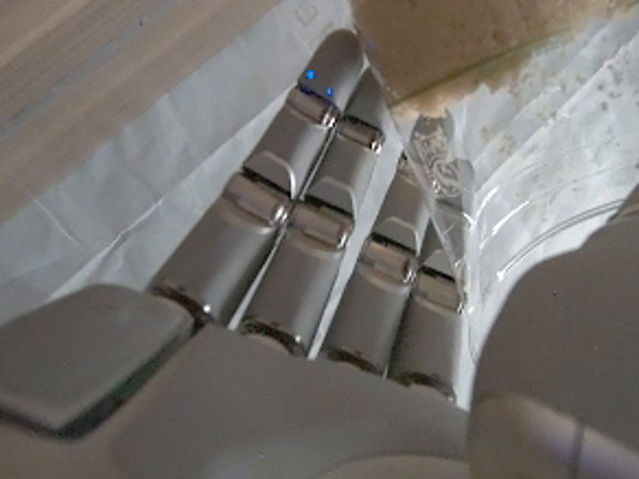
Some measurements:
Query: hey which is further back, the point at [7, 53] or the point at [289, 213]
Answer in a sentence.
Result: I'd go with the point at [7, 53].
Query: Camera-to-point at [51, 372] range? Tell me briefly.
Result: 2.6 inches or so.
Query: Compute the norm of the vector from the point at [294, 246] to the point at [7, 53]. Answer in a sentence.
Result: It comes to 7.2 inches.
Query: What's the camera depth reading for the point at [410, 9]? Tell me briefly.
Result: Depth: 3.8 inches.
Query: Which is further into the scene, the point at [136, 412] or the point at [268, 309]? Tell me briefly.
Result: The point at [268, 309].
